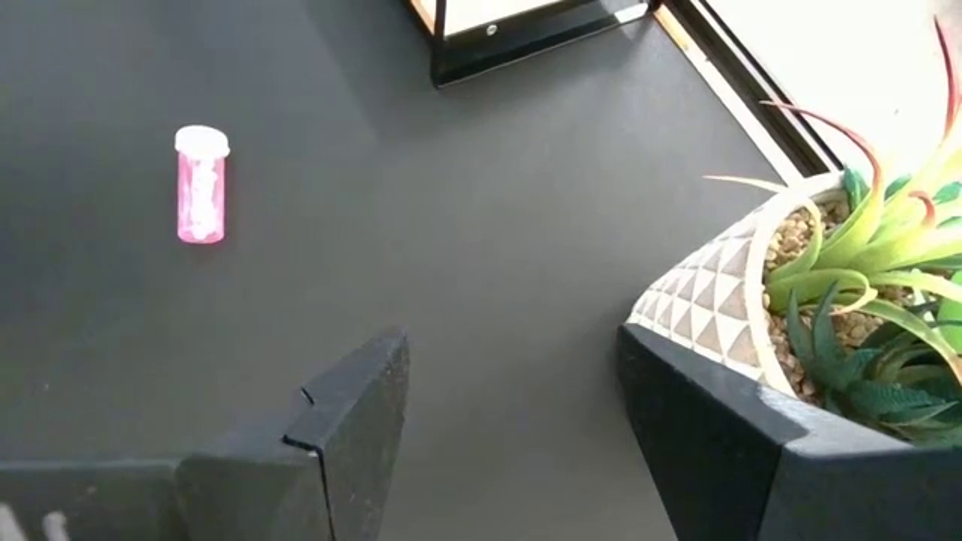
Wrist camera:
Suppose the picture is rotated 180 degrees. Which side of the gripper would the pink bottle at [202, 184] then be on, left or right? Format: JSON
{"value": "right"}
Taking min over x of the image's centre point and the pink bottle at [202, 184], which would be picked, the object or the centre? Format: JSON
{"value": "the object"}
